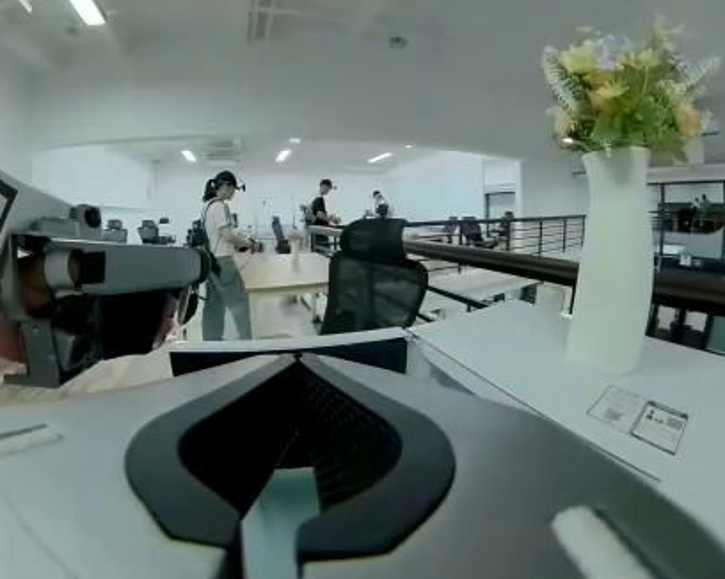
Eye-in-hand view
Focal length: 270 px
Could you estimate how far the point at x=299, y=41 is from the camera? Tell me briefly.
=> The depth is 2.30 meters.
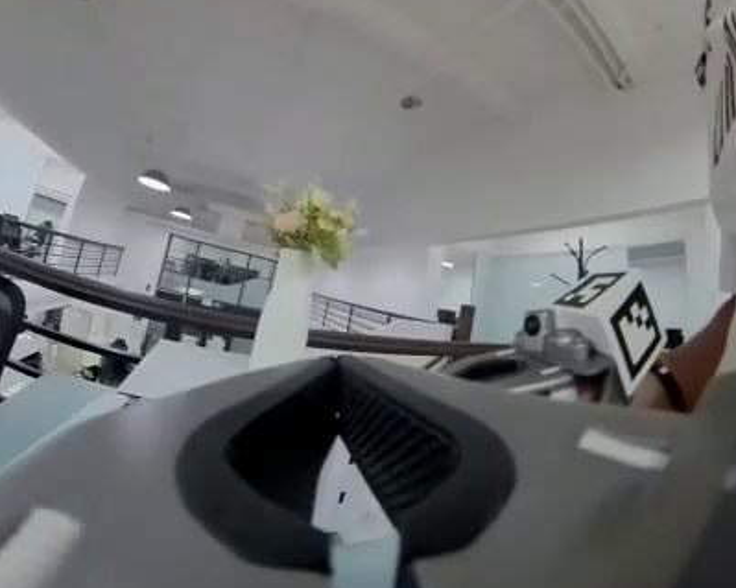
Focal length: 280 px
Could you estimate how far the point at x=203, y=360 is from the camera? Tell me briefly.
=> The depth is 0.47 meters.
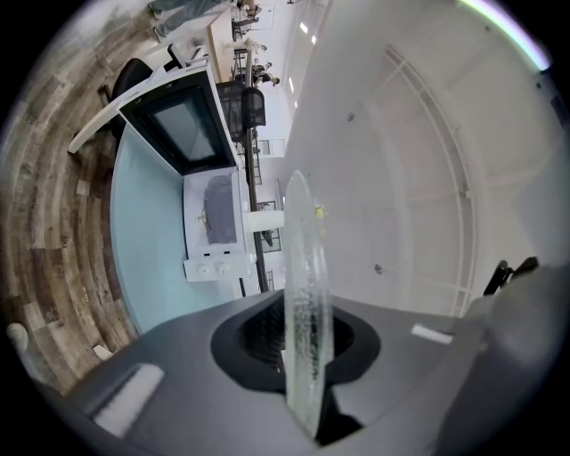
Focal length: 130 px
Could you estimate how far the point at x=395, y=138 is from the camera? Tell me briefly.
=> The depth is 1.86 meters.
